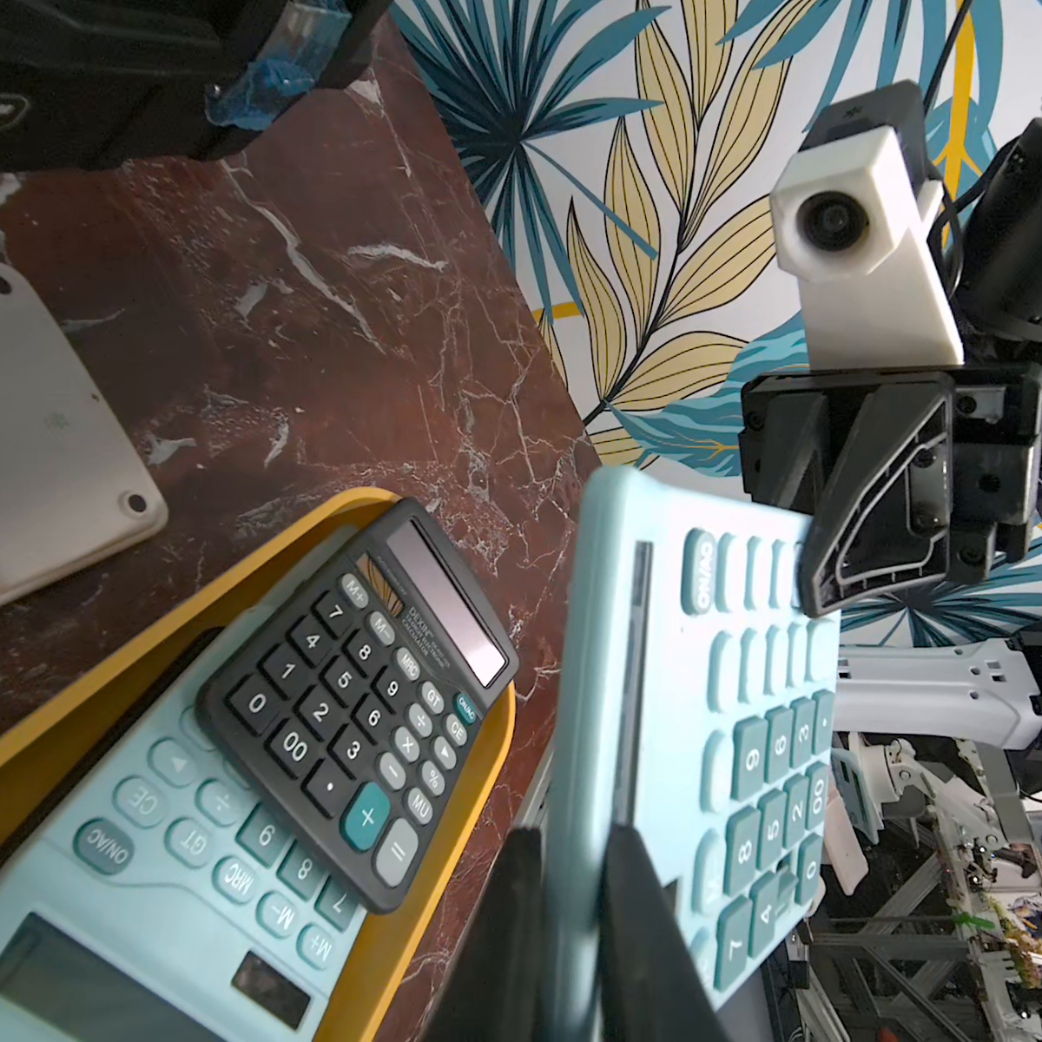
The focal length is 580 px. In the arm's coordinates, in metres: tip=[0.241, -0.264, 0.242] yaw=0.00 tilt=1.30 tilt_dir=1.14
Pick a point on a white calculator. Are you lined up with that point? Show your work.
White calculator: at (133, 869)
Spot straight below the gripper: (91, 893)
Offset right in the picture ≈ 0.010 m
Offset up in the picture ≈ 0.006 m
Picture right, in the arm's axes = (cos(yaw), sin(yaw)) = (cos(0.00), sin(0.00)) = (1.000, 0.000)
Picture up, in the arm's axes = (-sin(yaw), cos(yaw)) = (0.000, 1.000)
Move = offset right × picture right + offset up × picture up = 0.010 × (1.000, 0.000) + 0.006 × (0.000, 1.000) = (0.010, 0.006) m
New position = tip + move = (0.241, -0.264) + (0.010, 0.006) = (0.251, -0.258) m
Length of the move = √(0.010² + 0.006²) = 0.012 m
Lined up (within 0.02 m)? 0.012 < 0.02, so yes
